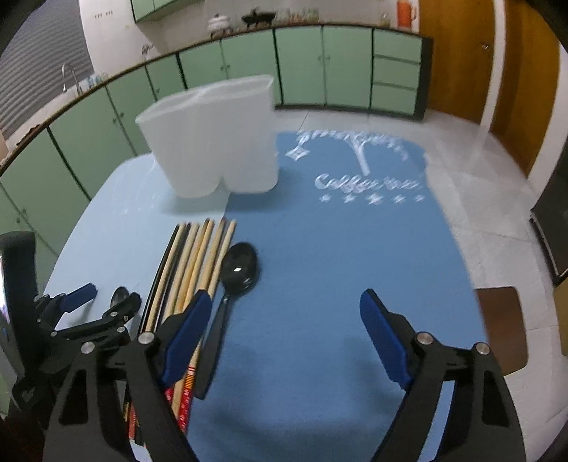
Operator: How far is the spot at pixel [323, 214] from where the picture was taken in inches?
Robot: 9.2
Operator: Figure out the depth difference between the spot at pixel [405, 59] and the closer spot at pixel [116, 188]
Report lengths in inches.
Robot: 30.4
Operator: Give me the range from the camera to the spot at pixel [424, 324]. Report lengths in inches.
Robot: 5.8
